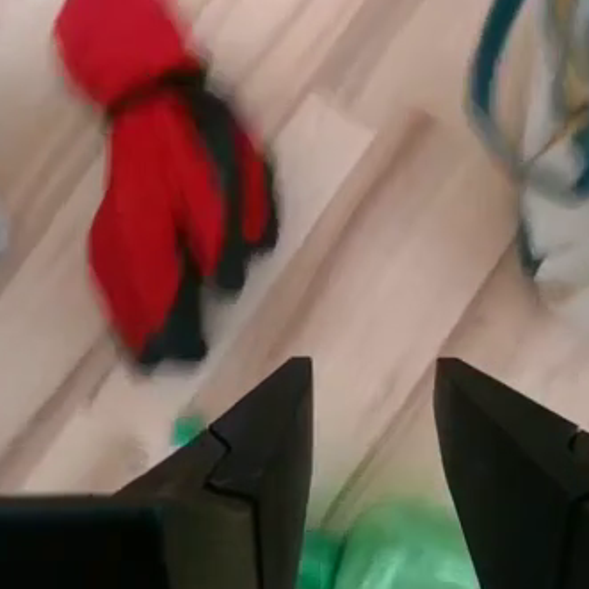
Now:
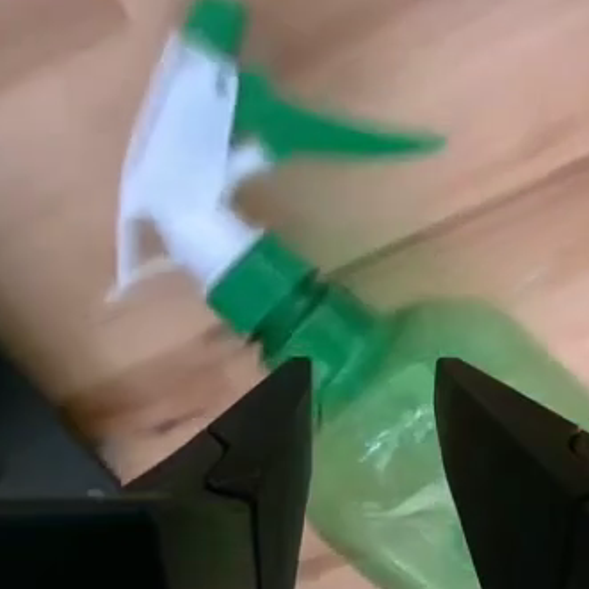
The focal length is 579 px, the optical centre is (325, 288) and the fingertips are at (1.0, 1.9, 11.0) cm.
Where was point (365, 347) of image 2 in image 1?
[327, 566]
